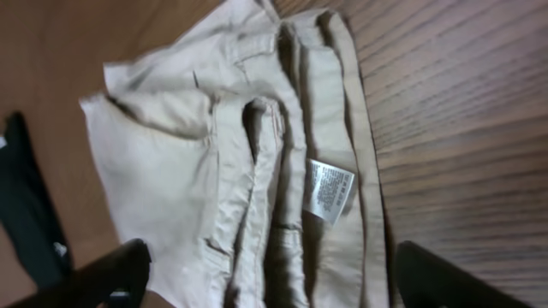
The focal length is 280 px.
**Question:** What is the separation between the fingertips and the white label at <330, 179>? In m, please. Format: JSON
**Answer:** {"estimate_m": 0.109}

